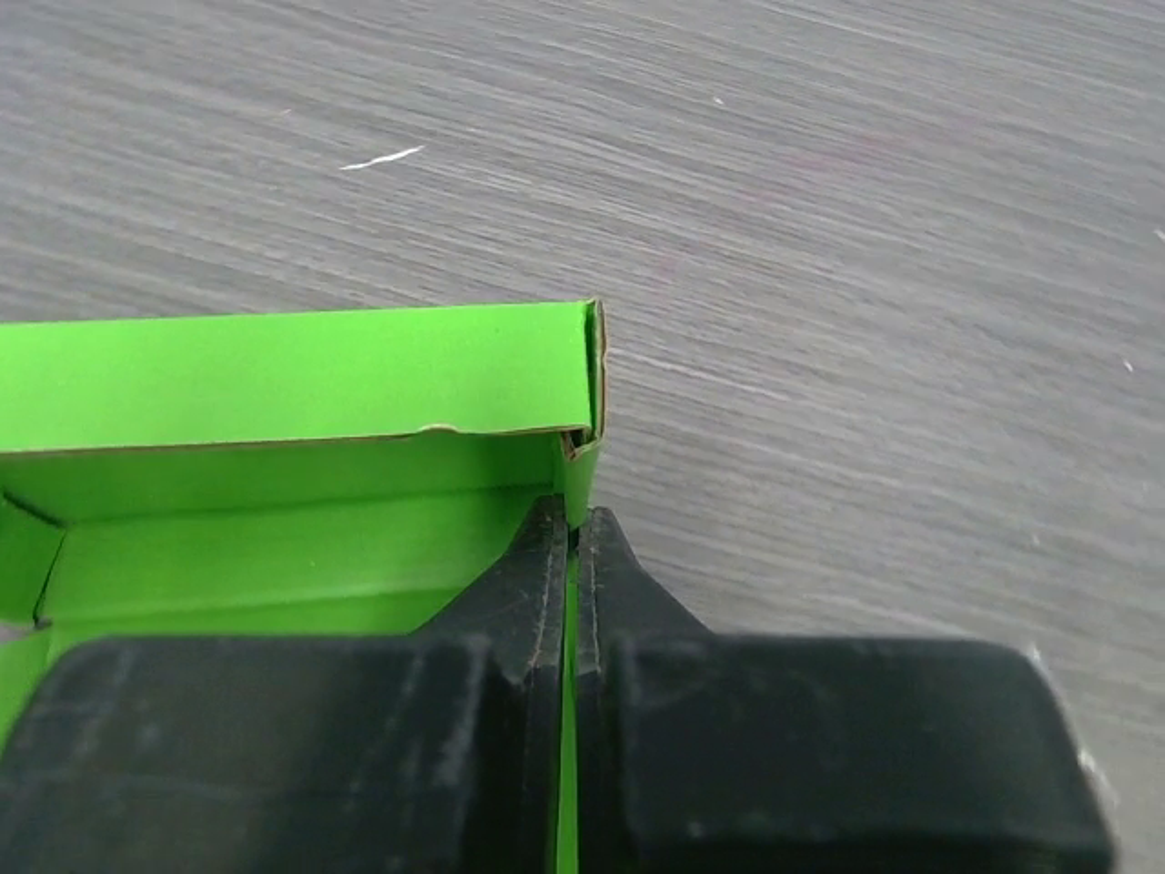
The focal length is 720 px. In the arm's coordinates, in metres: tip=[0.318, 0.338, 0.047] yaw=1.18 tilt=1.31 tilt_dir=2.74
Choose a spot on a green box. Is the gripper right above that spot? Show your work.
Green box: pixel (304, 472)
Going straight down, the gripper lands at: (571, 522)
Error right in the picture ≈ -0.057 m
Error up in the picture ≈ 0.010 m
Picture right, in the arm's axes = (cos(yaw), sin(yaw)) = (cos(1.18), sin(1.18)) = (0.381, 0.925)
Picture up, in the arm's axes = (-sin(yaw), cos(yaw)) = (-0.925, 0.381)
Move = error right × picture right + error up × picture up = -0.057 × (0.381, 0.925) + 0.010 × (-0.925, 0.381) = (-0.031, -0.049) m
New position = tip + move = (0.318, 0.338) + (-0.031, -0.049) = (0.287, 0.289) m
Distance to move = √((-0.031)² + (-0.049)²) = 0.058 m
Lined up (within 0.02 m)? 0.058 ≥ 0.02, so no
